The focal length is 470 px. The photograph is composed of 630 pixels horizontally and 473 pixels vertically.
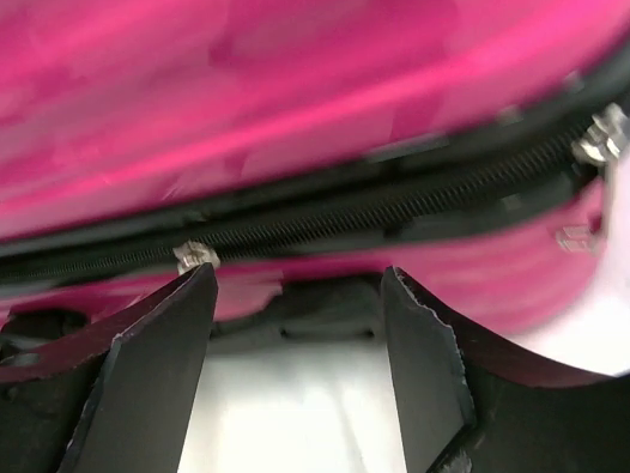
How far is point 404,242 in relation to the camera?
0.149 meters

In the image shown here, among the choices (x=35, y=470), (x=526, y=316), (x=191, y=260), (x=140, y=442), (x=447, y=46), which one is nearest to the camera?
(x=35, y=470)

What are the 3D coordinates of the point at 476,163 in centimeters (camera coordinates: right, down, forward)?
(4.6, -2.1, 13.4)

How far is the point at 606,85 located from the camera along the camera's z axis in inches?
4.82

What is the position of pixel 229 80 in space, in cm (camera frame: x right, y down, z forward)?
(-2.3, -4.2, 12.5)

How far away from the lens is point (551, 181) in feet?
0.442

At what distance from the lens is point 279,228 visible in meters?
0.158

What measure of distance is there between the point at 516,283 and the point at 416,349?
9.8cm

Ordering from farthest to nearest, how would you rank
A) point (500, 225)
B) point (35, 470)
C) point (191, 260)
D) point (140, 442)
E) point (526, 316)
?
point (526, 316)
point (191, 260)
point (500, 225)
point (140, 442)
point (35, 470)

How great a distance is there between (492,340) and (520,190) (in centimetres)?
6.3

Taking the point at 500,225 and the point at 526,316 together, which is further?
the point at 526,316

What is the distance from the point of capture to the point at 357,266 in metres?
0.174

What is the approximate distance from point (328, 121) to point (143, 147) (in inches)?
2.41

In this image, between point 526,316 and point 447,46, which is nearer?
point 447,46

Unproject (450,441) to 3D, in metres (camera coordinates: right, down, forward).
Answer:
(0.022, 0.034, 0.077)

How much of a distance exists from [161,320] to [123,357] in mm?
19

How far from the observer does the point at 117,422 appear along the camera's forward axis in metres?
0.081

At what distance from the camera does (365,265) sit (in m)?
0.172

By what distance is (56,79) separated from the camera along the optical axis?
13.0 cm

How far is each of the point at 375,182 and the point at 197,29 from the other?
0.066m

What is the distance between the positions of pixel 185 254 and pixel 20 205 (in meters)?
0.068

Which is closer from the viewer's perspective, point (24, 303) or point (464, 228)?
point (464, 228)

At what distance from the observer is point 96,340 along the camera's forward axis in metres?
0.086
